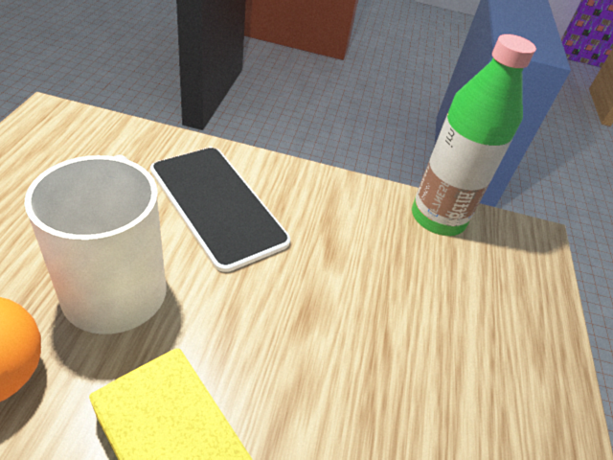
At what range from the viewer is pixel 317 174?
0.555 metres

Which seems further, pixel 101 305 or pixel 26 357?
pixel 101 305

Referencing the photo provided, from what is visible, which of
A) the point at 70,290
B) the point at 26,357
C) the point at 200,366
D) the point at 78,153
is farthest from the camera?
the point at 78,153

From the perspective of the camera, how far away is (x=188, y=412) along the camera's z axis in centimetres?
32.8

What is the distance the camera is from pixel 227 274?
44.6 centimetres

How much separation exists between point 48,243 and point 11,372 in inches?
3.19

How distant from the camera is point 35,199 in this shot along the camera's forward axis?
343mm

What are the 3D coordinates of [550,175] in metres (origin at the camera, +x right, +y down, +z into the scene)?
(0.914, -0.203, 1.888)

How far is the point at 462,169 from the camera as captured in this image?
456 mm

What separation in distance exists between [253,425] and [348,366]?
0.087 metres

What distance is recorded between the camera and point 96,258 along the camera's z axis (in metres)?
0.330

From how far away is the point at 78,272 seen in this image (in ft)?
1.110

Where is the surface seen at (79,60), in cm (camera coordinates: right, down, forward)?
(-86.9, -64.7, 197.9)

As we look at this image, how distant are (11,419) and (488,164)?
16.33 inches

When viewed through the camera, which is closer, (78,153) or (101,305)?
(101,305)

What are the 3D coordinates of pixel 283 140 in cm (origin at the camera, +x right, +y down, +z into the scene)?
(-7.9, -31.7, 181.1)

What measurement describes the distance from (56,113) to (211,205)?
0.223 meters

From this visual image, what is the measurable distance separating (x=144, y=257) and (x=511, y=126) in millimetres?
311

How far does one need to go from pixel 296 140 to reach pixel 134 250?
1517 millimetres

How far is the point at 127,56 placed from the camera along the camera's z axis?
2.052 metres

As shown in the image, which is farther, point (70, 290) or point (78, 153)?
point (78, 153)

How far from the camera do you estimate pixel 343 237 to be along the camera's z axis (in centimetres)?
49.6

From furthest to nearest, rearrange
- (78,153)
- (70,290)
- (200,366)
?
(78,153) > (200,366) > (70,290)
